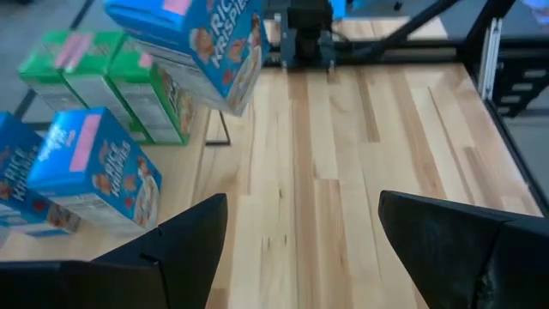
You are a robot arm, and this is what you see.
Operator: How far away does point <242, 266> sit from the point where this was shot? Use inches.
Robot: 16.6 inches
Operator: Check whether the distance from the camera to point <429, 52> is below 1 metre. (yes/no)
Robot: yes
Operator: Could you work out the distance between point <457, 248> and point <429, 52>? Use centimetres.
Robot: 72.3 centimetres
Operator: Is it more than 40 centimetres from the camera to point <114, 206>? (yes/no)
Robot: no
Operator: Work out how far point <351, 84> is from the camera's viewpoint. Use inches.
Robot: 24.6 inches
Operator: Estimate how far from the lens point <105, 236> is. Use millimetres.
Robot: 299 millimetres
